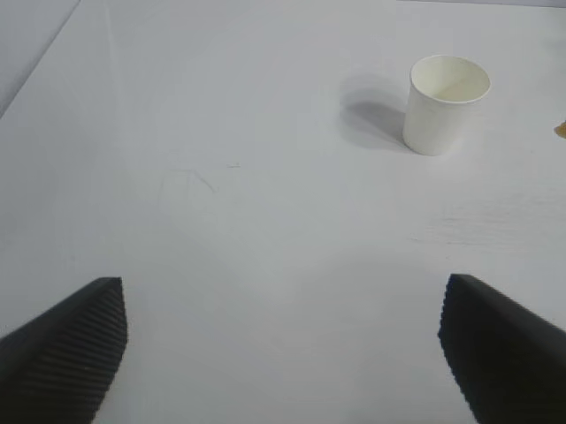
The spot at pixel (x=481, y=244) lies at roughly 424mm from the camera.
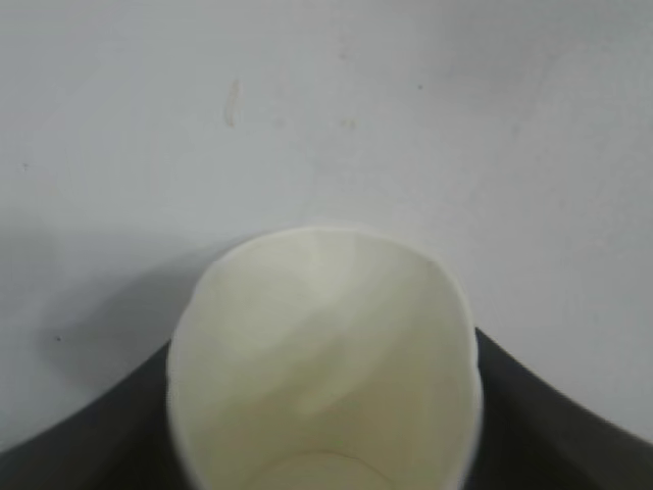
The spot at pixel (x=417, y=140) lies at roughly 160mm from the camera.
